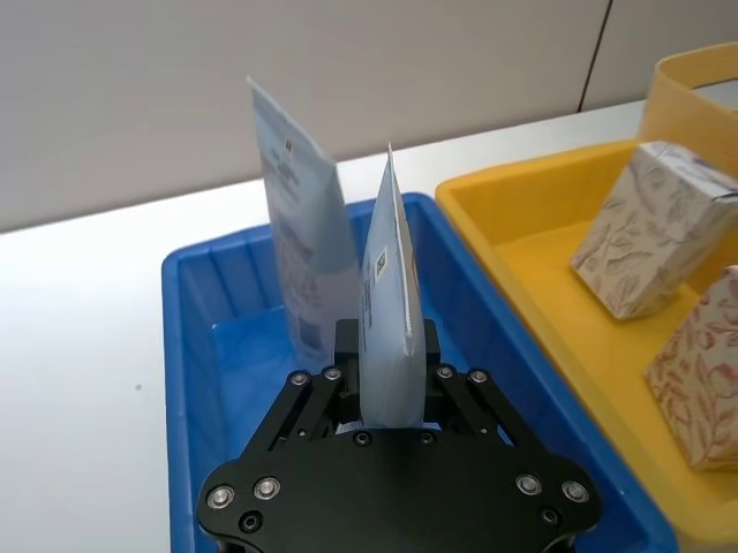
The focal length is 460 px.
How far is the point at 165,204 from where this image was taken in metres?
0.39

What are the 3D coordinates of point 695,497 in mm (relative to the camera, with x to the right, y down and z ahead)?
(170, 114, 233)

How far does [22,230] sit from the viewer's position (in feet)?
1.23

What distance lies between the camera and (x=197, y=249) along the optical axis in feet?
0.90

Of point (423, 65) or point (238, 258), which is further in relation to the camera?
point (423, 65)

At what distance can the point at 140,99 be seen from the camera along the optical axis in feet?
1.08

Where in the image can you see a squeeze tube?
[386, 289]

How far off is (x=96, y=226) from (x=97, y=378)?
15.1cm

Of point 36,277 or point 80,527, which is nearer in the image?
point 80,527

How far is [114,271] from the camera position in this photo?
13.81 inches

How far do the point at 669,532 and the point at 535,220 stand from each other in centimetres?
23.0

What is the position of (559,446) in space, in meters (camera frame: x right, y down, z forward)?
(0.086, 0.076, 0.202)

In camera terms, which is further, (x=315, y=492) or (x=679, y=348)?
(x=679, y=348)

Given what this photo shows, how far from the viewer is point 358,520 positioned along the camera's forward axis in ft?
0.33

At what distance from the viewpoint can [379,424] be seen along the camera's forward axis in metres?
0.14

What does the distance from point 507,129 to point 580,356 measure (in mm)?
281

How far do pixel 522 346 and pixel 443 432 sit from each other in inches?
4.40

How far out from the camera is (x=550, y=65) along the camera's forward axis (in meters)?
0.44
